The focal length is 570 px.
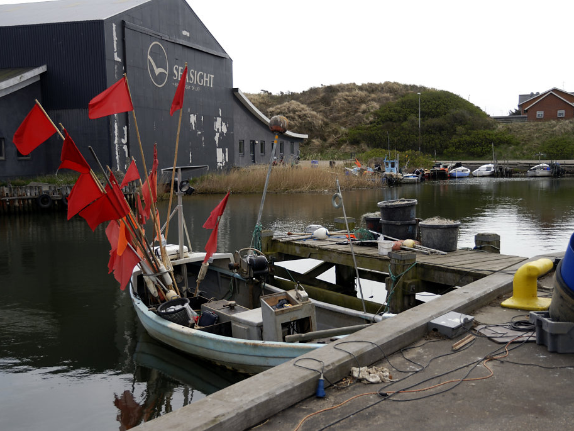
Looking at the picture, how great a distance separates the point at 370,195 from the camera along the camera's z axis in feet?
118

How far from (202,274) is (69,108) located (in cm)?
2272

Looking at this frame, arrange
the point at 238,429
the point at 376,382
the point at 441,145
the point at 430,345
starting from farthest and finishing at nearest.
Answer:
the point at 441,145
the point at 430,345
the point at 376,382
the point at 238,429

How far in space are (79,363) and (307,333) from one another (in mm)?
3968

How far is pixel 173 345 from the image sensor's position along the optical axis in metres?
8.63

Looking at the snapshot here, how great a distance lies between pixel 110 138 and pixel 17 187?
5.15 meters

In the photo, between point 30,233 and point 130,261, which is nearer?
point 130,261

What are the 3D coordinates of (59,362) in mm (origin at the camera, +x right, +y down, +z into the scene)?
(-3548, 2294, 8793)

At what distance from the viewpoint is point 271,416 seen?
13.7ft

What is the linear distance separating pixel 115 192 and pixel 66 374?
109 inches

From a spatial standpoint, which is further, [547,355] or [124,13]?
[124,13]

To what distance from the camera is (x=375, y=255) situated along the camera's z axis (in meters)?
9.99

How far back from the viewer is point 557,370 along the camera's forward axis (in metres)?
4.86

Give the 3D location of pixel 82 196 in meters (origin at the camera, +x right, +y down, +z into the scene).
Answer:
(-2.99, -0.28, 8.24)

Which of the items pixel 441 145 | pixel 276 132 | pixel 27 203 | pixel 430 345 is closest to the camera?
pixel 430 345

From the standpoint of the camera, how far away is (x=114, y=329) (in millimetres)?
10350

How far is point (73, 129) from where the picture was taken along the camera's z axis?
2933 centimetres

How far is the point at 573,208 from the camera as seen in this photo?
2813cm

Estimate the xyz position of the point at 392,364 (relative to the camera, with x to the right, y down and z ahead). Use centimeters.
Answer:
(96, 136, 515)

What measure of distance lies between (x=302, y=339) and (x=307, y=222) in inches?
616

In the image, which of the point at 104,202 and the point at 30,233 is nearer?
the point at 104,202

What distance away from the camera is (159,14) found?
105 feet

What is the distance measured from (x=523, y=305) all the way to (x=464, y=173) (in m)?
55.9
